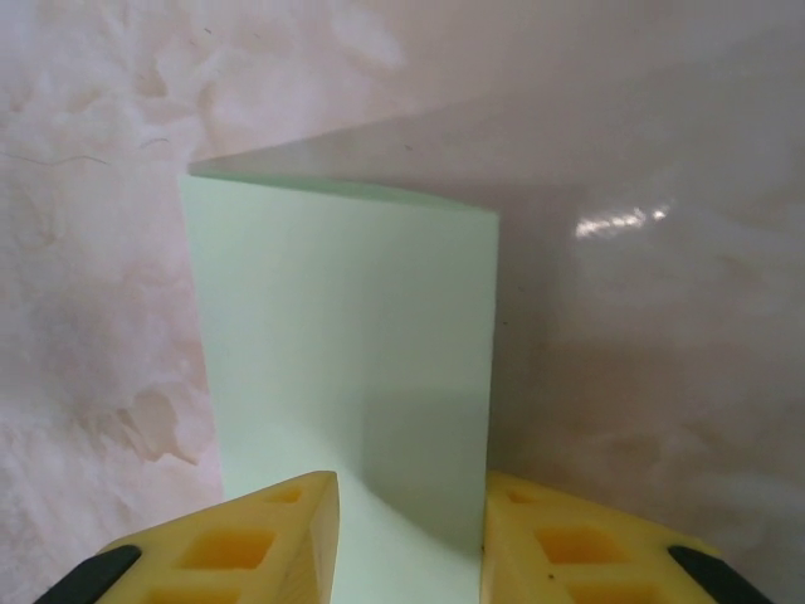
offset from gripper axis to the pale mint-green paper sheet at (345, 296) - Left by 1.2 centimeters, up by 3.1 centimeters
